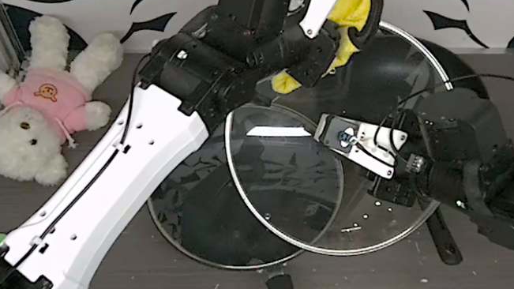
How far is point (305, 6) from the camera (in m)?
0.66
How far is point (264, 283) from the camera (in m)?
0.84
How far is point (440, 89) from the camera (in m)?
0.56
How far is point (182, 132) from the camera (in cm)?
48.9
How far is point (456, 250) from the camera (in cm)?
83.1
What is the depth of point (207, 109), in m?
0.50
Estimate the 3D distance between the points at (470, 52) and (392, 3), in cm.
21.5
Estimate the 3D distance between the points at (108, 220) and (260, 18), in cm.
22.1
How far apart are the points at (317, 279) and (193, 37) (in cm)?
51.9
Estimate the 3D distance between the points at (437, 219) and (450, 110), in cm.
40.4
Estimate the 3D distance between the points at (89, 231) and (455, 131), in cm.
31.8
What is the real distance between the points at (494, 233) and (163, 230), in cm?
51.1
